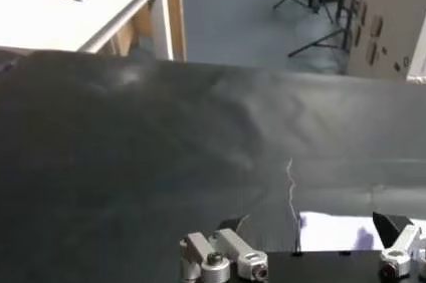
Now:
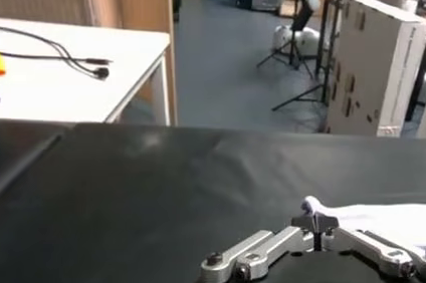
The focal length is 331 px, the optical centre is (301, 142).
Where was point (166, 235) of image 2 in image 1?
[133, 207]
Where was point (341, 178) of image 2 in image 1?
[379, 134]
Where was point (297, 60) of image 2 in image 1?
[317, 2]
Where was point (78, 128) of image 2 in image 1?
[35, 57]
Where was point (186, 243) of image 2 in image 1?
[161, 221]
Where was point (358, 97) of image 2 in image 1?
[385, 43]
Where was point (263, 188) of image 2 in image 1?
[274, 144]
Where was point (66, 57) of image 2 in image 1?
out of view
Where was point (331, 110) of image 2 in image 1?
[352, 58]
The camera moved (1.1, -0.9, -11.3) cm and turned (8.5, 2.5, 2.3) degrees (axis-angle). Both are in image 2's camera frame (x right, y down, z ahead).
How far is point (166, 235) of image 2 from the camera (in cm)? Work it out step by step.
Same point in image 1: (133, 207)
Lens distortion: small
Corrected for the turn = (133, 207) rotated by (-8.5, -2.5, -2.3) degrees = (110, 270)
Parallax in x = 110 - 166 = -56 px
Pixels from centre = 110 - 301 = -191 px
Depth = (focal length * move right - pixels from centre * move ahead) / parallax = (331 * 1.1 - (-191) * (-11.3)) / (-56) = (364.1 - 2158.3) / (-56) = -1794.2 / (-56) = 32.0 cm
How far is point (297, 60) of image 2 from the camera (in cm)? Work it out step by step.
Same point in image 1: (317, 2)
Lens distortion: small
Corrected for the turn = (317, 2) rotated by (-8.5, -2.5, -2.3) degrees = (298, 57)
Parallax in y = 57 - 60 = -3 px, too small to triangulate
Depth ≈ 360.2 cm
